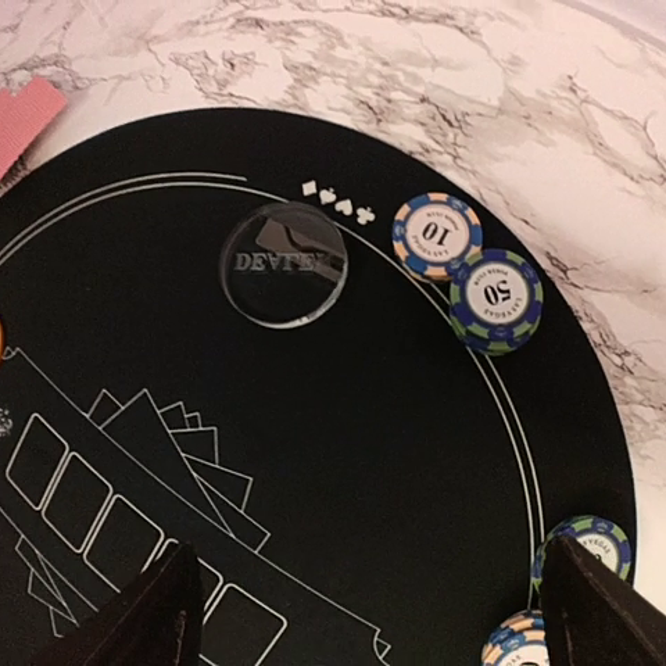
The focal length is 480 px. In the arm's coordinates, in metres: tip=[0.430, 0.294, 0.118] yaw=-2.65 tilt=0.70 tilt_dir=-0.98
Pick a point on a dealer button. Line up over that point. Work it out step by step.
Dealer button: pixel (283, 264)
Spot straight below the gripper: (390, 509)
Offset right in the picture ≈ -0.047 m
Offset up in the picture ≈ 0.109 m
Picture right, in the arm's axes = (cos(yaw), sin(yaw)) = (cos(-2.65), sin(-2.65)) = (-0.882, -0.472)
Picture up, in the arm's axes = (-sin(yaw), cos(yaw)) = (0.472, -0.882)
Move = offset right × picture right + offset up × picture up = -0.047 × (-0.882, -0.472) + 0.109 × (0.472, -0.882) = (0.093, -0.074) m
Goal = tip + move = (0.430, 0.294) + (0.093, -0.074) = (0.523, 0.220) m
Distance to move = √(0.093² + (-0.074)²) = 0.119 m
Lined up before moving (within 0.02 m)? 0.119 ≥ 0.02, so no
